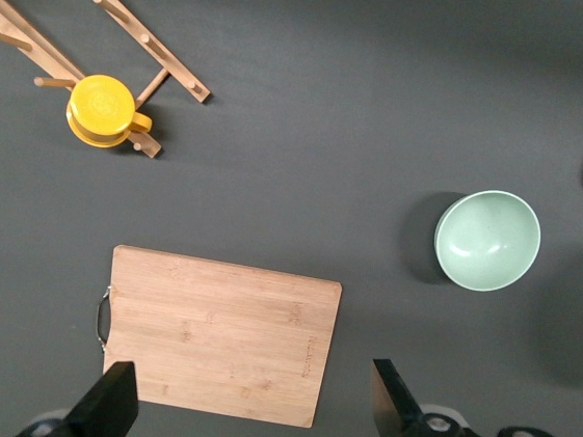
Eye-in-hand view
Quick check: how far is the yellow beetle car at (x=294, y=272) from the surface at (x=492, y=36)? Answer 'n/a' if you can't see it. n/a
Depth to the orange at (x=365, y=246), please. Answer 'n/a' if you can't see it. n/a
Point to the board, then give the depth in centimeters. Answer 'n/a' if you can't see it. (x=220, y=338), 59.3 cm
